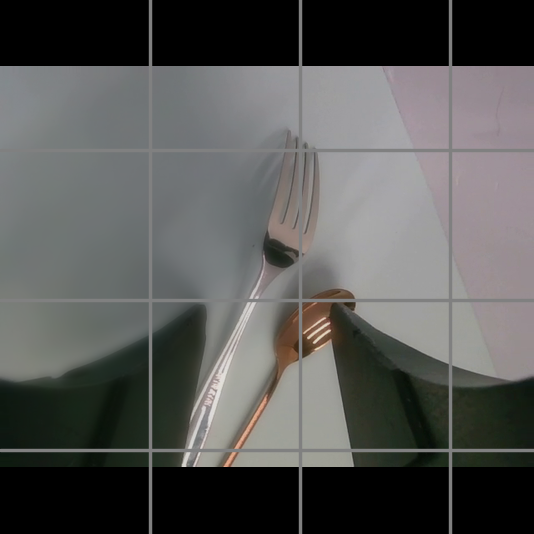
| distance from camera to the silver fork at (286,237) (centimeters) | 14 |
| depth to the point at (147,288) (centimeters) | 13 |
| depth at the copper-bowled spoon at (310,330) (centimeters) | 17 |
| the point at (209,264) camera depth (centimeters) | 14 |
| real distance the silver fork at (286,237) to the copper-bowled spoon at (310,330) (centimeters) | 5 |
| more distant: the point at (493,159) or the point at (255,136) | point at (493,159) |
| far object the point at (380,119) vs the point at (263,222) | point at (380,119) |
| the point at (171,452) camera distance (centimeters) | 10 |
